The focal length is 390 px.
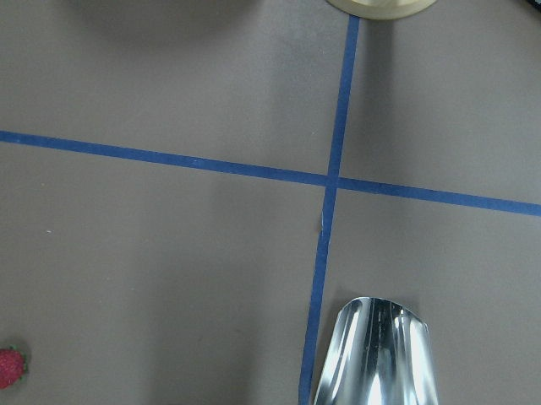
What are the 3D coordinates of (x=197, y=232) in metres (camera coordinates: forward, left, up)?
(0.341, 0.065, -0.027)

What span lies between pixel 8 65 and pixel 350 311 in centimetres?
38.3

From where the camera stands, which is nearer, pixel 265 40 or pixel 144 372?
pixel 144 372

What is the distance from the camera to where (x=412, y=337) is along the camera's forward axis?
0.314 m

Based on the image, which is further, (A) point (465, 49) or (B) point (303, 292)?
(A) point (465, 49)

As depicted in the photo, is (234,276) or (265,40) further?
(265,40)

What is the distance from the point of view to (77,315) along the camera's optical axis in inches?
13.21

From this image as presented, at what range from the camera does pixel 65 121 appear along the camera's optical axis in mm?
356

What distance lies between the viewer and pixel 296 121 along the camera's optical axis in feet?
1.149

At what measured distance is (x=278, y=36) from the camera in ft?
1.182

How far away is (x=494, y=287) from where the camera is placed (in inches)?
12.93

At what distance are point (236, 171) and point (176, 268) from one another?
99 millimetres

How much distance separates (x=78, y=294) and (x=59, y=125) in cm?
15.4

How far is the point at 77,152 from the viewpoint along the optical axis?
0.352 m

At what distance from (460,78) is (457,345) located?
0.232 meters

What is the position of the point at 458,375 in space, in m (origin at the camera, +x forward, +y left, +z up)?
(0.321, -0.154, -0.144)

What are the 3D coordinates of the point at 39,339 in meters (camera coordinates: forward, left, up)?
(0.334, 0.199, -0.119)

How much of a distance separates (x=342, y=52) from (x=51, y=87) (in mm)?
270

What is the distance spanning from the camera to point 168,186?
0.347m

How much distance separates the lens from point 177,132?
352mm

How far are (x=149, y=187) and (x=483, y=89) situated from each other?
0.311 metres
